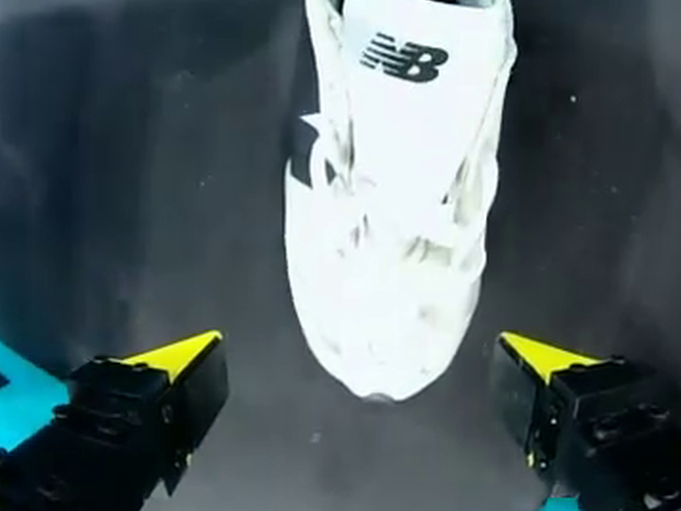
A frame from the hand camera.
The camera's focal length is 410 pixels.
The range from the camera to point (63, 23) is 9.7 inches.
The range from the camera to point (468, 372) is 9.9 inches.
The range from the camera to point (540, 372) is 3.2 inches.
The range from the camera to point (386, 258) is 6.3 inches.
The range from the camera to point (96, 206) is 10.7 inches.
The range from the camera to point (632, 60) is 7.5 inches.
